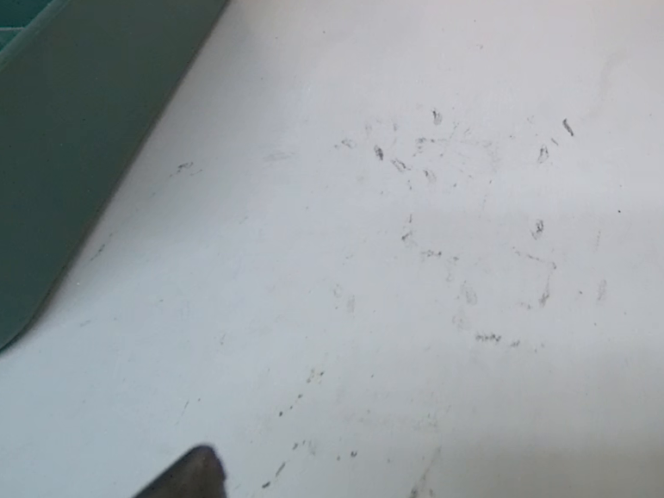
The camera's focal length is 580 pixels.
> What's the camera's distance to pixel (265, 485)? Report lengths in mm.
About 211 millimeters.
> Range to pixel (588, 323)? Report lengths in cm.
Roughly 21.1 centimeters from the viewpoint.
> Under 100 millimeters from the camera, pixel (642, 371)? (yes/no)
no
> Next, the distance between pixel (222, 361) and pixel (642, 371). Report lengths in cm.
Around 15.3 centimeters, point to point.
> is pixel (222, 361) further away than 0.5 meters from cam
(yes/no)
no
